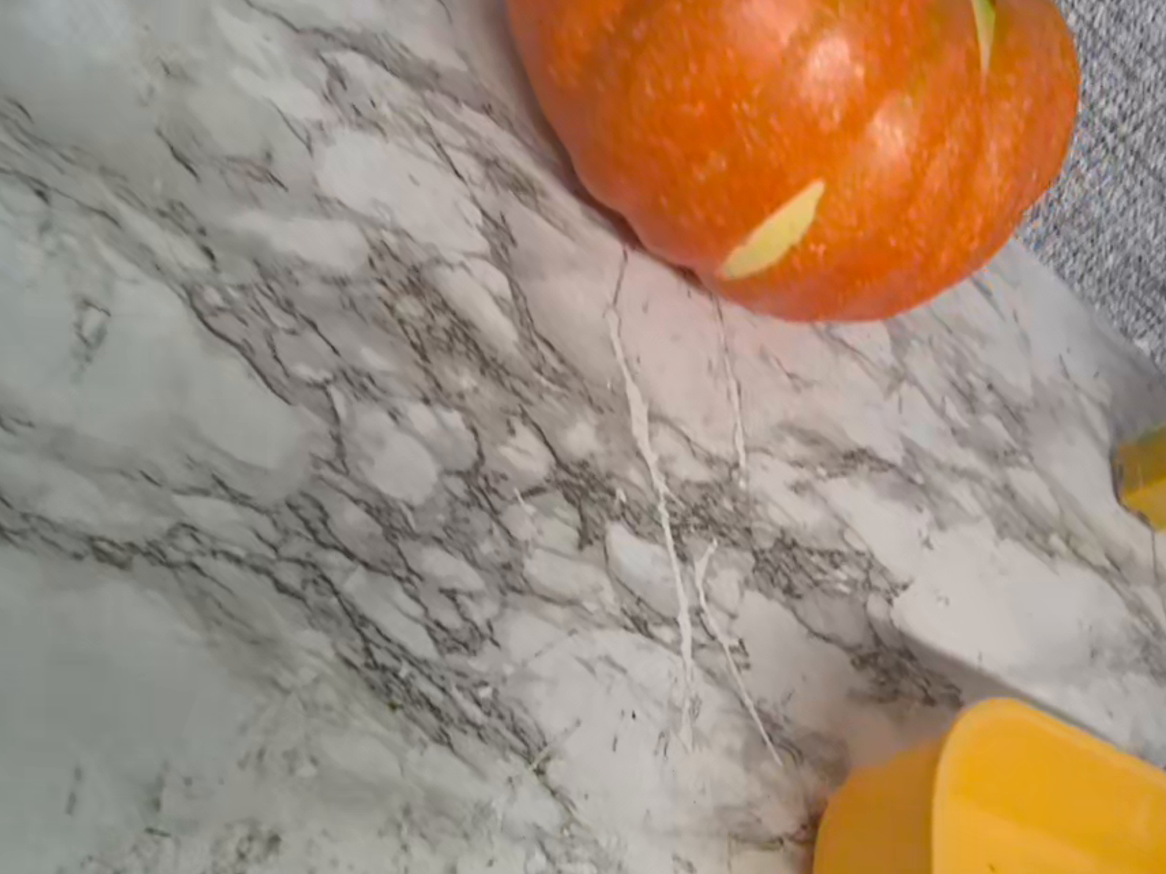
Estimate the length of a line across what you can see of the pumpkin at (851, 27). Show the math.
Physical span ≈ 18.6 cm
Edge pixels: (511, 27), (1065, 27)
Apparent span = 1065 − 511 = 554 px
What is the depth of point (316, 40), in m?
0.293
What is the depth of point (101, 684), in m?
0.201
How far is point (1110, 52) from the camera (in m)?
0.490
